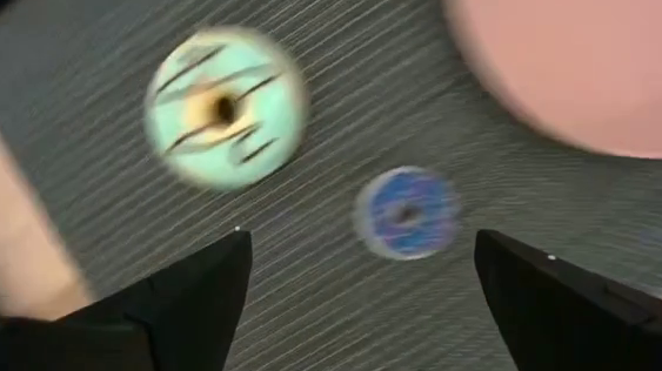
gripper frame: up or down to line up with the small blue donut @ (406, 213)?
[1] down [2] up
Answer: 1
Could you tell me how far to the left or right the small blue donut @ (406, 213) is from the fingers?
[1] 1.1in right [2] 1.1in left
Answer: 1
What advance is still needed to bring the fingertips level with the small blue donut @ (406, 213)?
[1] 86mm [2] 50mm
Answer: 1
